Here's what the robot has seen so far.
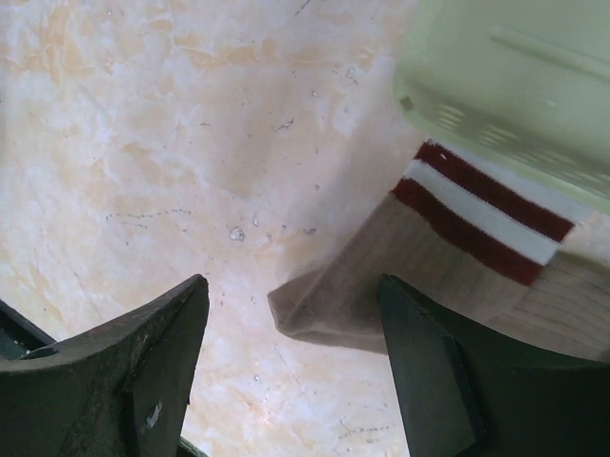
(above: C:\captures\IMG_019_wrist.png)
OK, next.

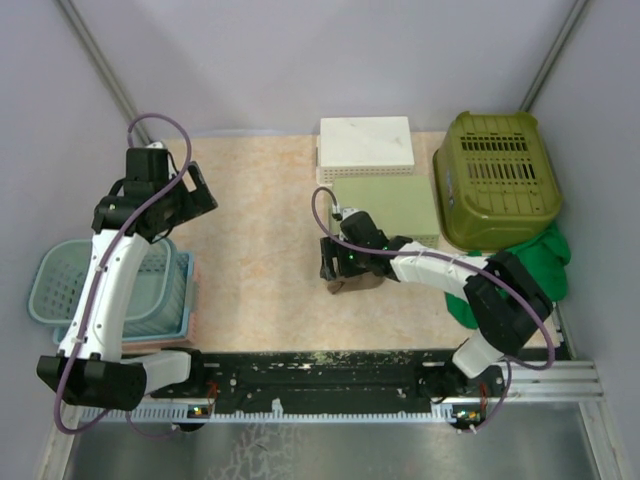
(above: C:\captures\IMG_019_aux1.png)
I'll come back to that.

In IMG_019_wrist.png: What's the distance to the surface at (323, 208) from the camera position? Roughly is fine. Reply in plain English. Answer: The depth of the surface at (323, 208) is 7 in.
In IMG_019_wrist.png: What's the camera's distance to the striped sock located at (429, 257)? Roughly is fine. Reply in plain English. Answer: Looking through the camera, the striped sock located at (429, 257) is about 6 in away.
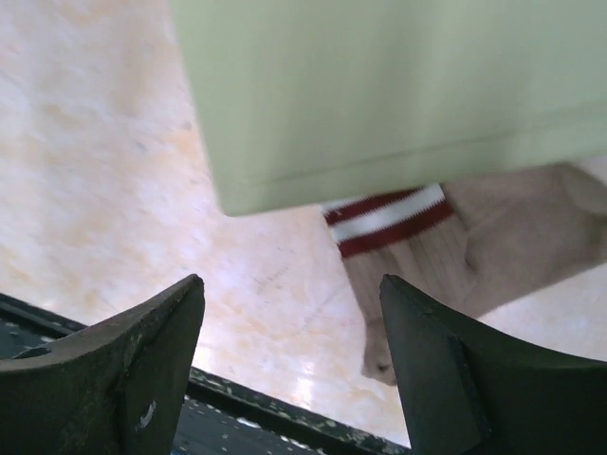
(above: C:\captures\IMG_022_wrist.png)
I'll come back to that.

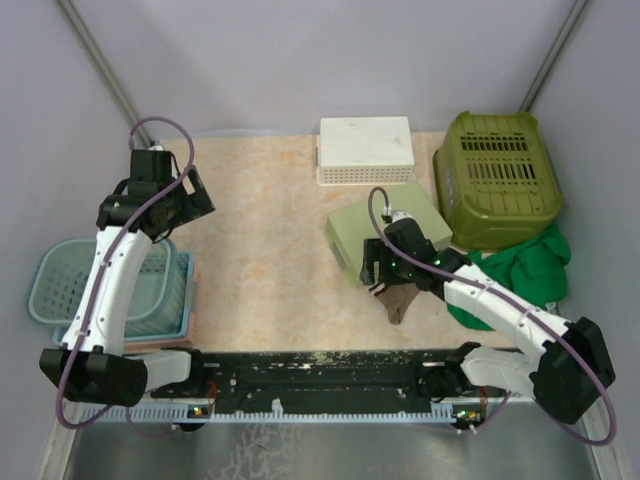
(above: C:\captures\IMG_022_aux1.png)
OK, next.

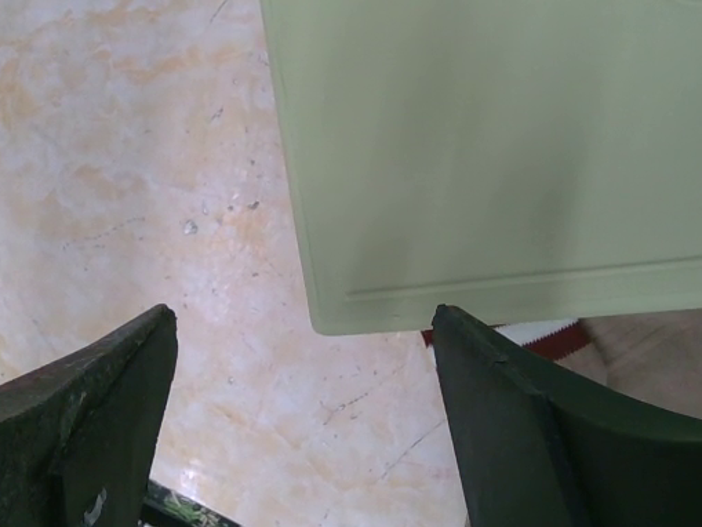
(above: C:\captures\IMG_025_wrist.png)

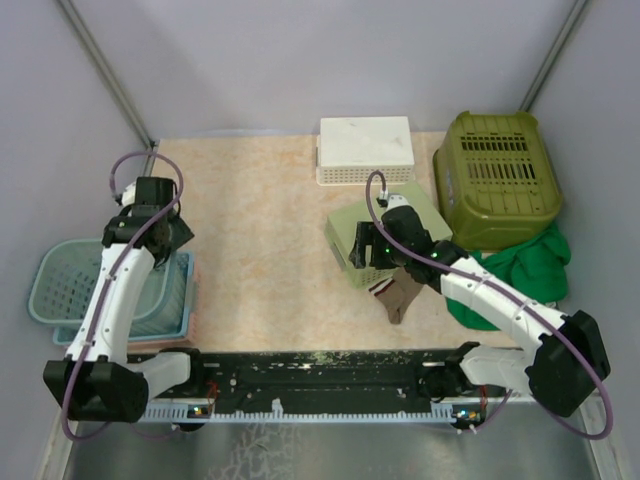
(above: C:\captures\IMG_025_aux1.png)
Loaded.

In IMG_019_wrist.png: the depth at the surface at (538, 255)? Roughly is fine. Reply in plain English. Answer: The depth of the surface at (538, 255) is 6 in.
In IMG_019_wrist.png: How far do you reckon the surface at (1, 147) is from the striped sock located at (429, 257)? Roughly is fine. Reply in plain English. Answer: The straight-line distance between the surface at (1, 147) and the striped sock located at (429, 257) is 12 in.
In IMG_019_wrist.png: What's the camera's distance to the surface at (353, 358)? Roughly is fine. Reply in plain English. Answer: Judging by eye, the surface at (353, 358) is 8 in from the camera.
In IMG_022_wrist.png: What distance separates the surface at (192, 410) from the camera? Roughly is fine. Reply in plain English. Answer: Relative to the camera, the surface at (192, 410) sits at a depth of 12 in.
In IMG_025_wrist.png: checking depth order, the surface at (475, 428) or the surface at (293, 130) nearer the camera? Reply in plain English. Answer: Looking at the surface at (475, 428) and the surface at (293, 130), the camera sits closer to the surface at (475, 428).
